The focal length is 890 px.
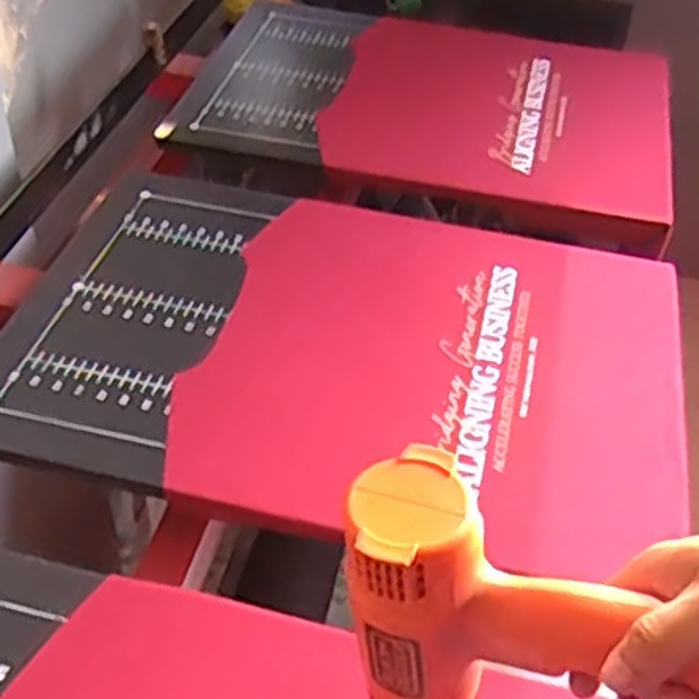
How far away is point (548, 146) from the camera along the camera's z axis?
44.20 inches

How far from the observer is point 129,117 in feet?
3.929

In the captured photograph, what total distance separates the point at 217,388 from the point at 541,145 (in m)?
0.573

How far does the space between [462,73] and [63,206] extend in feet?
1.893

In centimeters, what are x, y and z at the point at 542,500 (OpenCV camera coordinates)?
(15.4, 12.0, 71.5)

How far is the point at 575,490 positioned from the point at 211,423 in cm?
30.3

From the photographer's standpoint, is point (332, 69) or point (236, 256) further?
point (332, 69)

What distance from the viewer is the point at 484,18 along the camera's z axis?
1716 mm

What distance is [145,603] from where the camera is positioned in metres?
0.619

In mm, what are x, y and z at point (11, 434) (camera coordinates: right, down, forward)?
(-274, 69, 725)

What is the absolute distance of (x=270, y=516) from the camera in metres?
0.685

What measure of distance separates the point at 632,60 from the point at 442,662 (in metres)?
1.075

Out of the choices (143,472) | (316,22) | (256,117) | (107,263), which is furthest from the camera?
(316,22)

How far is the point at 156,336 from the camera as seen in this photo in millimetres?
822

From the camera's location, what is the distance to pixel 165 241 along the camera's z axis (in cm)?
92.6

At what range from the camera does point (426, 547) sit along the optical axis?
38.3cm

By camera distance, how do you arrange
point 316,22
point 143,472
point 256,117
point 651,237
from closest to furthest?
point 143,472, point 651,237, point 256,117, point 316,22

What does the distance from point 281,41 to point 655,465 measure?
2.729 feet

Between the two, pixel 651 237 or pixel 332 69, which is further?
pixel 332 69

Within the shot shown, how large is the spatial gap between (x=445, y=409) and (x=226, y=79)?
637 millimetres

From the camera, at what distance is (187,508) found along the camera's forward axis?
69.6 centimetres

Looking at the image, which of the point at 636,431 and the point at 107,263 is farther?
the point at 107,263

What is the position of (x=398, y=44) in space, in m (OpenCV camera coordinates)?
(0.069, -0.434, 1.257)
